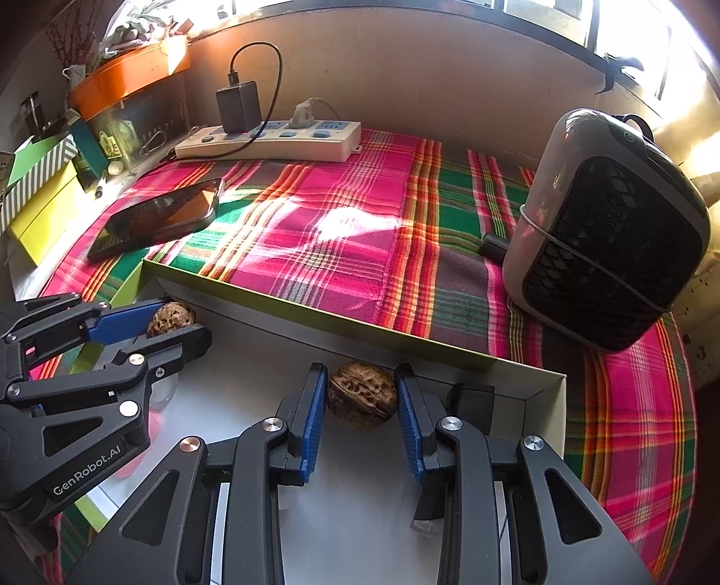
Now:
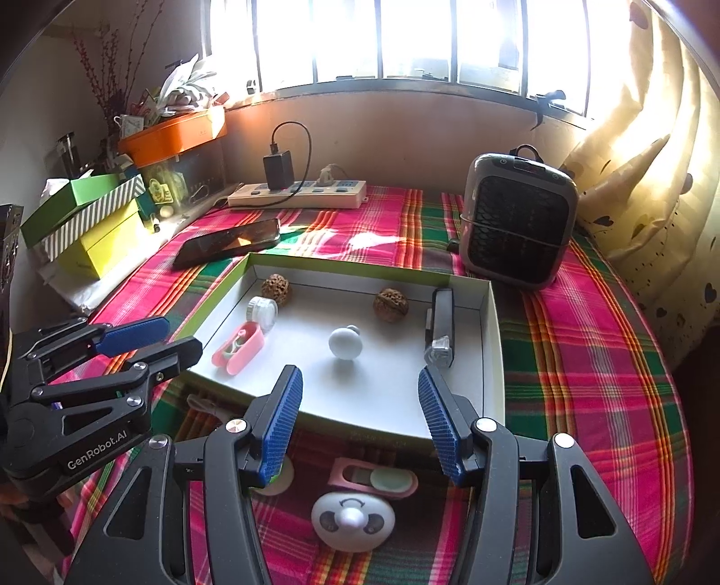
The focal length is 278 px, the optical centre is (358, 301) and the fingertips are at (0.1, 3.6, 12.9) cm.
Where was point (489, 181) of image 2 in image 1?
[599, 167]
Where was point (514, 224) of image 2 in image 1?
[616, 256]
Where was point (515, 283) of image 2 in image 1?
[583, 342]
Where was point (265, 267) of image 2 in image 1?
[170, 283]
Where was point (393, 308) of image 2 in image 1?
[364, 412]
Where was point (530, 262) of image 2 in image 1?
[614, 318]
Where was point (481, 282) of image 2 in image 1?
[548, 373]
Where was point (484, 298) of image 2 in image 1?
[545, 392]
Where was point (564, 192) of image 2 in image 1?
[699, 228]
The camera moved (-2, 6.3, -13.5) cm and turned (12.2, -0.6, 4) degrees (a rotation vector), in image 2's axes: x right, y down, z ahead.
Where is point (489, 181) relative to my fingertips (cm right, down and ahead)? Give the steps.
In image 1: (599, 167)
Lens distortion: too large to triangulate
Depth ~ 21.8 cm
Right of the camera ~ 12.1 cm
Down from the camera ~ -11.1 cm
From the fingertips = (right, down, depth) - fingertips = (12.1, -11.1, 21.8) - (0.1, 3.6, 12.9) = (12.0, -14.7, 8.9) cm
Would closing now pinch that exact spot? no
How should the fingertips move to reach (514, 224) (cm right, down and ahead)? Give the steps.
In image 1: (616, 256)
Lens distortion: too large to triangulate
Depth ~ 22.7 cm
Right of the camera ~ 14.9 cm
Down from the camera ~ -7.4 cm
From the fingertips = (right, down, depth) - fingertips = (14.9, -7.4, 22.7) - (0.1, 3.6, 12.9) = (14.8, -11.0, 9.8) cm
Would closing now pinch that exact spot? no
